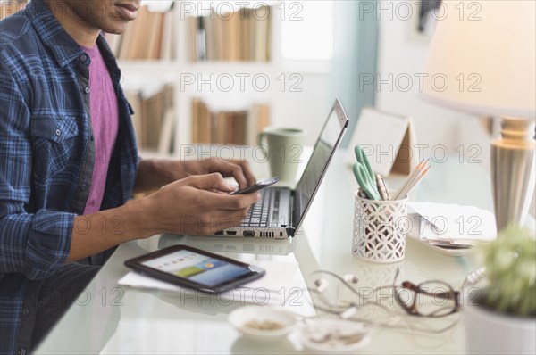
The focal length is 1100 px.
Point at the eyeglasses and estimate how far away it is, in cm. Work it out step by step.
Location: (427, 298)
Endpoints: (395, 295), (458, 301)
Span in the image = sqrt((458 - 395)^2 + (301 - 295)^2) = 63 px
True span: about 8.8 cm
Distance = focal length * true span / span in the image = 1100 * 8.8 / 63 = 153.7 cm
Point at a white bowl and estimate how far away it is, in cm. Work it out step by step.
Location: (261, 319)
Endpoints: (228, 319), (295, 324)
Span in the image = sqrt((295 - 228)^2 + (324 - 319)^2) = 67 px
True span: about 8.6 cm
Distance = focal length * true span / span in the image = 1100 * 8.6 / 67 = 141.2 cm
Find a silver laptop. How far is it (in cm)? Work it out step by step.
Location: (297, 200)
Endpoints: (255, 237), (347, 119)
Span in the image = sqrt((347 - 255)^2 + (237 - 119)^2) = 150 px
True span: about 25.7 cm
Distance = focal length * true span / span in the image = 1100 * 25.7 / 150 = 188.5 cm
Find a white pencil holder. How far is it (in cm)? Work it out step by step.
Location: (380, 229)
Endpoints: (379, 261), (381, 201)
Span in the image = sqrt((381 - 379)^2 + (261 - 201)^2) = 60 px
True span: about 9.2 cm
Distance = focal length * true span / span in the image = 1100 * 9.2 / 60 = 168.7 cm
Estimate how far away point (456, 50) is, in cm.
148.9
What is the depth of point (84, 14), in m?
1.964
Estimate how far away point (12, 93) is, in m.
1.758
